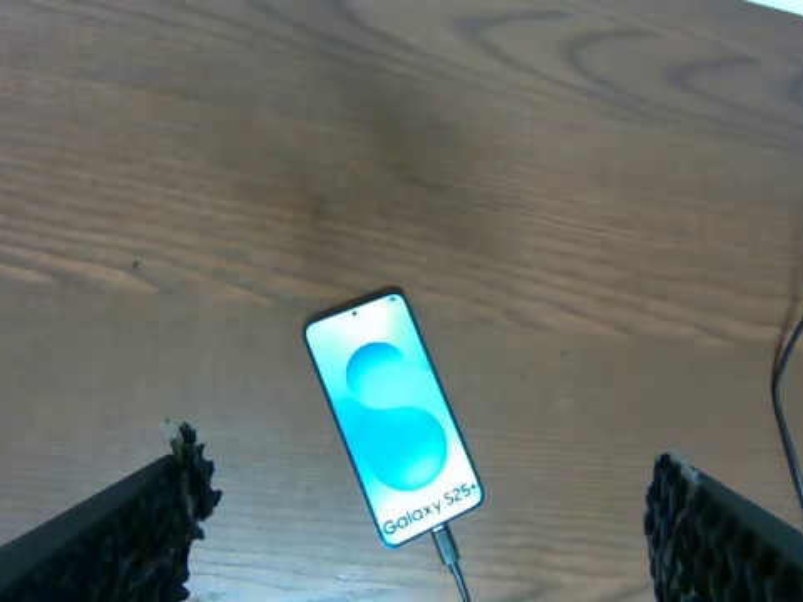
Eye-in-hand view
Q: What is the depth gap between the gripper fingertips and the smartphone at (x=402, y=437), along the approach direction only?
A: 21.7 cm
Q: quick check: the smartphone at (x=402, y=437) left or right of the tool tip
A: left
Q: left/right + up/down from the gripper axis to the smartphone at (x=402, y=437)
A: 1.9 cm to the left / 17.1 cm down
